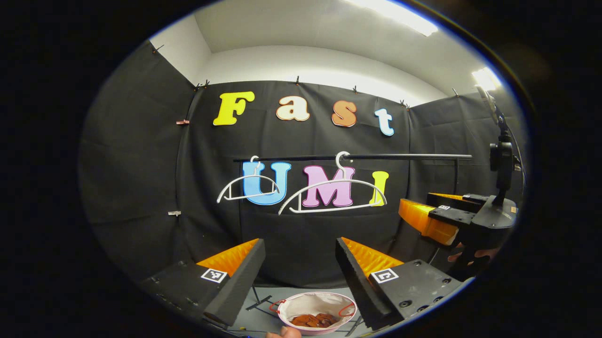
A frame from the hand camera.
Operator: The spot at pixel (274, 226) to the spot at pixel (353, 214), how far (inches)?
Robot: ~22.8 in
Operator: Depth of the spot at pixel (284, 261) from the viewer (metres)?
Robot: ~0.956 m
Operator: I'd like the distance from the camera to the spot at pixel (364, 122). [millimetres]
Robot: ~1057 mm
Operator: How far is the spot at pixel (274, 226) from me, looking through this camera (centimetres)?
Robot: ~95.9 cm
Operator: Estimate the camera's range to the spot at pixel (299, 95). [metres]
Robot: ~1.020 m
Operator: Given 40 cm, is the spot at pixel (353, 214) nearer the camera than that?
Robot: No
